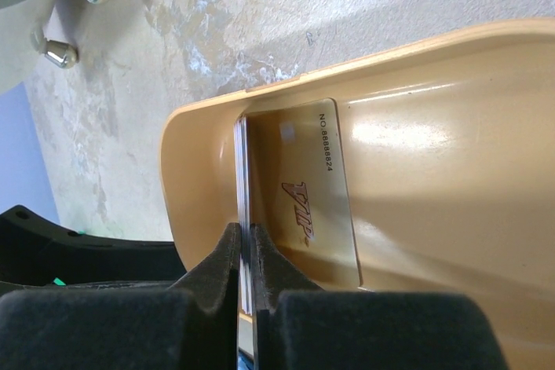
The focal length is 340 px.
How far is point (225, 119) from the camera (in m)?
0.18
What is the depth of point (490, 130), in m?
0.11
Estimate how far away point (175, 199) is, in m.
0.19
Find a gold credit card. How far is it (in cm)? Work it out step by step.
Pixel: (300, 199)
Endpoints: (286, 108), (308, 269)
Apparent size = √((308 − 286)² + (269 − 108)²) = 162 px
Physical size ≈ 8.0 cm
Distance from the camera = focal length × physical size / apparent size = 340 × 8.0 / 162 = 16.8 cm
